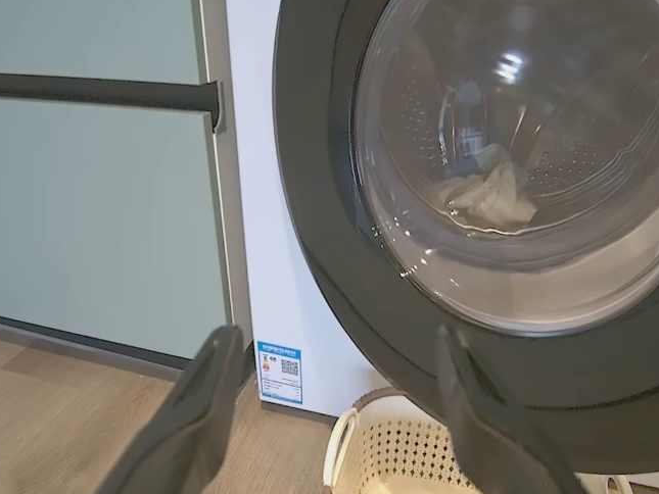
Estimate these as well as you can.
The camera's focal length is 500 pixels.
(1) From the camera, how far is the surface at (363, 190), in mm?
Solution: I'd estimate 537 millimetres.
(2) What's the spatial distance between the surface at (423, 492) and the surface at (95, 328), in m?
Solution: Close to 0.579 metres.
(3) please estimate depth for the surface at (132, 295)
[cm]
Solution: I'd estimate 75.6 centimetres.
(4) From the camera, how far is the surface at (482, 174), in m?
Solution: Approximately 0.509 metres.
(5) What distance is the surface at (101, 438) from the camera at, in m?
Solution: 0.774 metres.
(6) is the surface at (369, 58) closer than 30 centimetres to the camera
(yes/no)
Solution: No.
